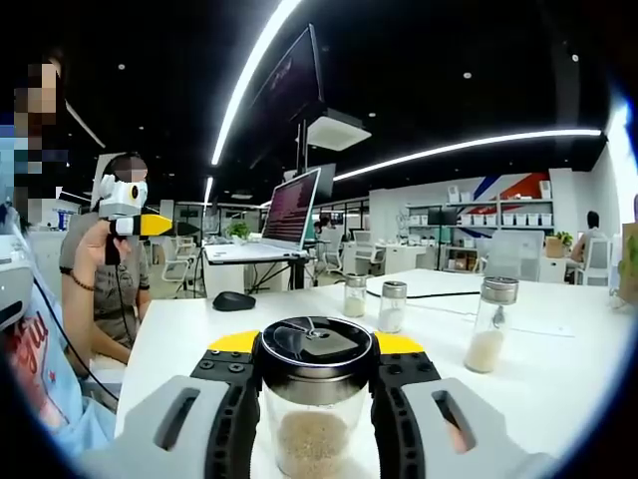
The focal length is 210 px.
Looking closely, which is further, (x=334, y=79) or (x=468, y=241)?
(x=468, y=241)

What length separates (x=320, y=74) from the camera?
16.61 inches

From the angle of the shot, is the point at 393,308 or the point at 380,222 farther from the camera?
the point at 380,222

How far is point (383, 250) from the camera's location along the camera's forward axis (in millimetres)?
3592

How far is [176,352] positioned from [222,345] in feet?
0.784

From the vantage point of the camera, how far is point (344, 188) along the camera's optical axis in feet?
17.719

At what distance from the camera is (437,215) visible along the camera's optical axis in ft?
10.972

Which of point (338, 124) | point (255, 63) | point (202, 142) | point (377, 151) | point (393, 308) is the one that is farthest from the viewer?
point (377, 151)

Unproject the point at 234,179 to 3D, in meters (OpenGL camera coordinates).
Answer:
(-2.023, 1.465, -4.764)

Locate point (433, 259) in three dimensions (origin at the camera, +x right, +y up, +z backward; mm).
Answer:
(2272, -416, -3666)

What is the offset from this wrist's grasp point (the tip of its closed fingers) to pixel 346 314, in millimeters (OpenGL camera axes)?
(51, -107, -298)

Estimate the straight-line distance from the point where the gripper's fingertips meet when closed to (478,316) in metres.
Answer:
0.215

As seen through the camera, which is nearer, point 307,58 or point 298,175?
point 307,58

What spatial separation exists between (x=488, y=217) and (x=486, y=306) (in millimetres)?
4948

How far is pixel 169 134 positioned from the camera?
2748 mm

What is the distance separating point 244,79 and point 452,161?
178.70 inches

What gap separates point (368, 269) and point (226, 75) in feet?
12.465

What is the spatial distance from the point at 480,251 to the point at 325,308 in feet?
10.075

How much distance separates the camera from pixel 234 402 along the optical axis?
1.87 inches

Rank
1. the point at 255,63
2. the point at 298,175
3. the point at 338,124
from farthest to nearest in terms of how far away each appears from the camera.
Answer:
the point at 338,124 > the point at 255,63 > the point at 298,175

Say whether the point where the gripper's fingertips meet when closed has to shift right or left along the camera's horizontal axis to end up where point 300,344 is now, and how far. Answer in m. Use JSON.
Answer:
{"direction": "left", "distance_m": 0.019}

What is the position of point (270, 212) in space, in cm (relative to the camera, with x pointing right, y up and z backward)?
(-18.9, 10.9, -84.0)

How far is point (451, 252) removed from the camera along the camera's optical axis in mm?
4379

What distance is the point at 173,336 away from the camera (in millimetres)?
260

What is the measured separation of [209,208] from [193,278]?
9.515 feet

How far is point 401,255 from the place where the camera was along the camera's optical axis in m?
3.220

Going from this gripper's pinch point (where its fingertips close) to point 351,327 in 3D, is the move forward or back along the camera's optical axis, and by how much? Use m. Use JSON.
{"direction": "back", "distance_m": 0.020}
